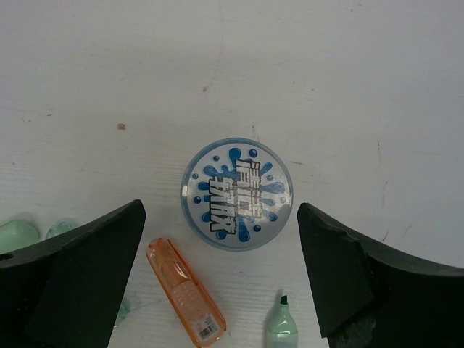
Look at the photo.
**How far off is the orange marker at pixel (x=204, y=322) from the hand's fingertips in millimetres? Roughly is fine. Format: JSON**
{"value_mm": 103}

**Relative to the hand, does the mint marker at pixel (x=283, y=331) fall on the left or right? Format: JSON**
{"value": "right"}

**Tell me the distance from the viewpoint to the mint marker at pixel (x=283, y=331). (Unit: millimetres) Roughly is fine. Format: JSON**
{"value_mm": 210}

